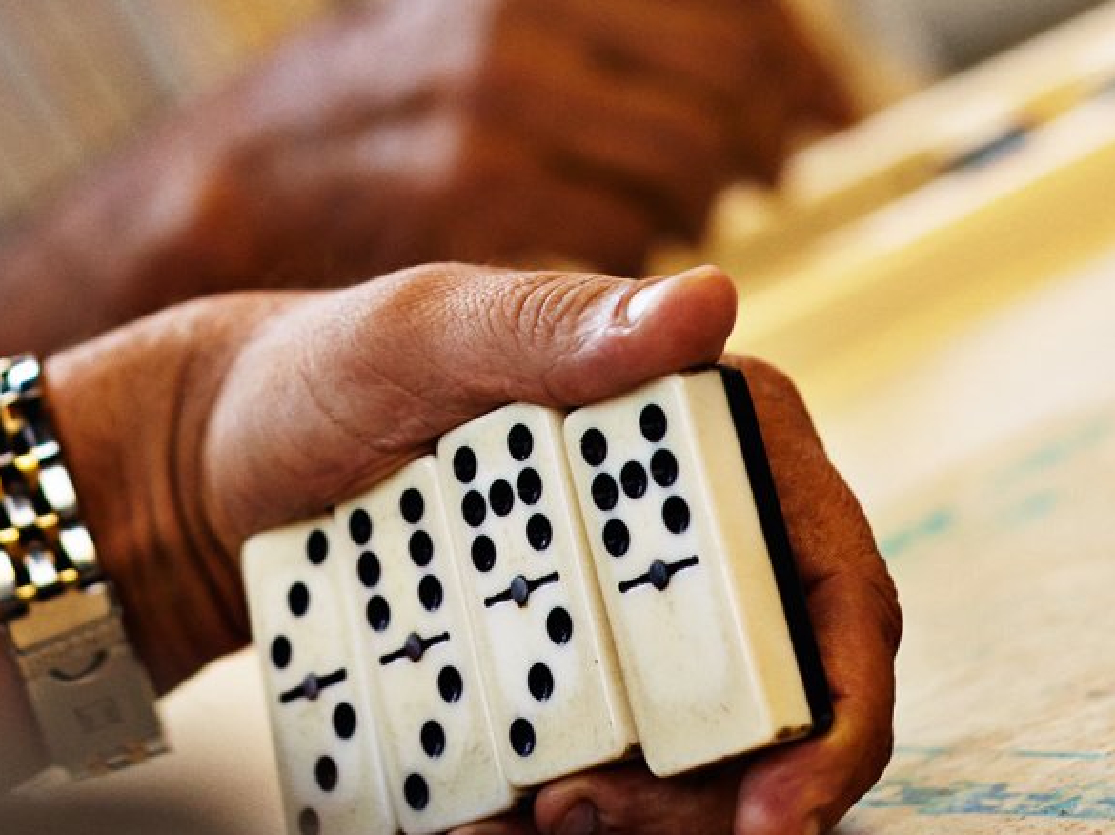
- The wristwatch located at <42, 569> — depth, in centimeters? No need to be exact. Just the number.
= 49
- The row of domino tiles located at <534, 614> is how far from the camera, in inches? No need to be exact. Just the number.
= 15
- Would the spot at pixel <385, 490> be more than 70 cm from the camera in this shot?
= nope
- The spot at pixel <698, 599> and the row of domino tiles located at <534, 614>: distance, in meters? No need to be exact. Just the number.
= 0.03
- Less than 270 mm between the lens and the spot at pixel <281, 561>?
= nope
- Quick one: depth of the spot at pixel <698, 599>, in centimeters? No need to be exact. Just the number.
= 37
